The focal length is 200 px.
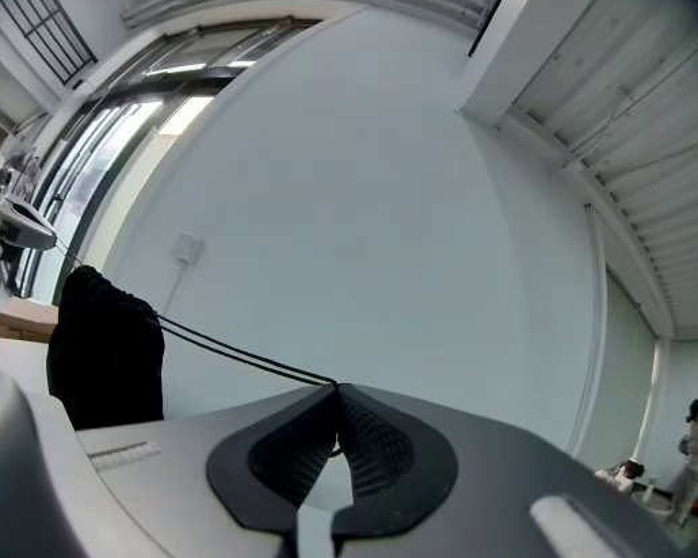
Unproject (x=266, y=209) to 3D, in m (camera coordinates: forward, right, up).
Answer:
(0.623, -0.271, 0.233)

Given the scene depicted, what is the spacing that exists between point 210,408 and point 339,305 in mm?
502

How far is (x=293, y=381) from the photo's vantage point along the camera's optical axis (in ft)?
1.717

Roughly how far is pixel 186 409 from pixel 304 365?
41.3cm

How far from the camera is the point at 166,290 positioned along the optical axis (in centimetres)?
52.9

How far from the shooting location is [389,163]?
715 millimetres

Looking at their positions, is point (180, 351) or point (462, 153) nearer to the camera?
point (180, 351)

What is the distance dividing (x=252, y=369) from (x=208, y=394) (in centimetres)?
17.1

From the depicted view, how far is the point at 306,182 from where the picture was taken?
25.94 inches

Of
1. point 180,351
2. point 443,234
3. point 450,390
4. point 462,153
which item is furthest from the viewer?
point 462,153

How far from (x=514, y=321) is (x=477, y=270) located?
0.833 feet

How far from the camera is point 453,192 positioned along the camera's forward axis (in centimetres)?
72.5

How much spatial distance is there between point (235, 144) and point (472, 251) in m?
1.006

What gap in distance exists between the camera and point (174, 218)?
57.9 cm

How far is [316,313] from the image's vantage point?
0.575 m

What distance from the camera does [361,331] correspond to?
57.9cm

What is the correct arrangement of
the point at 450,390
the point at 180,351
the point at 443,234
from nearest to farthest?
the point at 180,351
the point at 450,390
the point at 443,234

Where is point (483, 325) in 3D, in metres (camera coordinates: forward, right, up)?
(0.633, 0.466, -0.159)

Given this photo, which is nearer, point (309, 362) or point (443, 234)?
point (309, 362)

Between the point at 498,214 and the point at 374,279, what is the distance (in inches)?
24.55

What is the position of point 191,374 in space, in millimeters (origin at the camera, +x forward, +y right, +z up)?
(482, -473, -291)

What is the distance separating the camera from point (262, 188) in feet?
2.090
